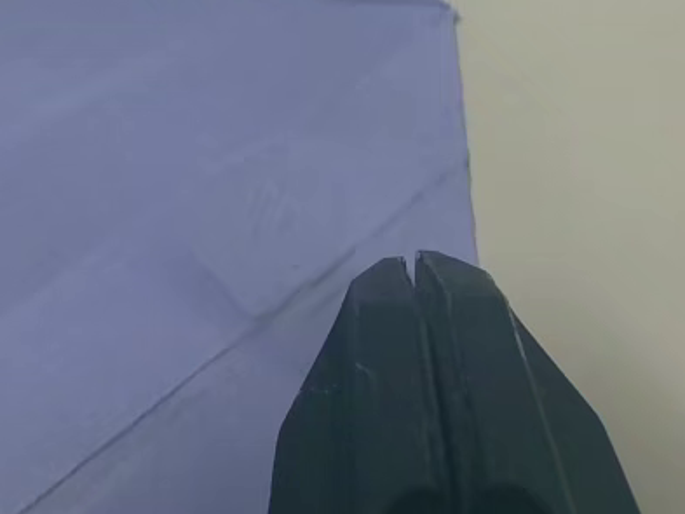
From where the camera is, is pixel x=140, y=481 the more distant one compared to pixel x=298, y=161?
no
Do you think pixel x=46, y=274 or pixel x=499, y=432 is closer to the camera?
Between pixel x=46, y=274 and pixel x=499, y=432, the one more in the foreground is pixel x=499, y=432.
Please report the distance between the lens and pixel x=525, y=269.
The image puts pixel x=525, y=269 at a depth of 0.112 meters.
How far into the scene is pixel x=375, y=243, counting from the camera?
The depth of pixel x=375, y=243 is 0.112 meters.
